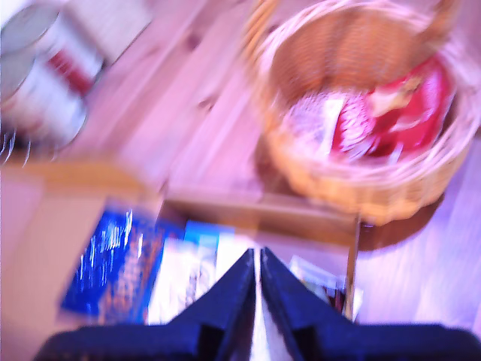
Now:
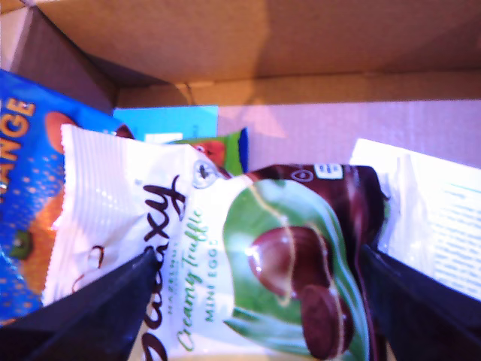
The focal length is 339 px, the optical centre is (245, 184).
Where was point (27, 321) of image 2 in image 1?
on the gripper
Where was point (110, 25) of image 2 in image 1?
[188, 206]
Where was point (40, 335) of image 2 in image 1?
on the gripper
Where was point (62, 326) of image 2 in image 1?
on the gripper
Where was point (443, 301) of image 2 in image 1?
on the gripper
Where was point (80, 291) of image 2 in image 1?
on the gripper
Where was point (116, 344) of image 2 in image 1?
on the gripper
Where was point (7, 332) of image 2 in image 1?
on the gripper
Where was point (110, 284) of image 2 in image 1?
on the gripper
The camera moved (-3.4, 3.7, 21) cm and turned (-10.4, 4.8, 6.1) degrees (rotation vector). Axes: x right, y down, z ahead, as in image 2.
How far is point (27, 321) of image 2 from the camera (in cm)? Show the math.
In image 1: it moves with the camera, so can't triangulate
Estimated depth: about 7.9 cm
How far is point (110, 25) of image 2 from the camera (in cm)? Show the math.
In image 1: (188, 206)
Lens distortion: small
Without the rotation = (188, 206) rotated by (10.4, -4.8, -6.1) degrees = (157, 152)
Shift in y = 152 - 25 = 127 px
Pixels from centre = 152 - 184 = -32 px
Depth = (focal length * move down - pixels from centre * move ahead) / shift = (339 * 3.7 - (-32) * 21) / 127 = (1254.3 - (-672)) / 127 = 1926.3 / 127 = 15.2 cm
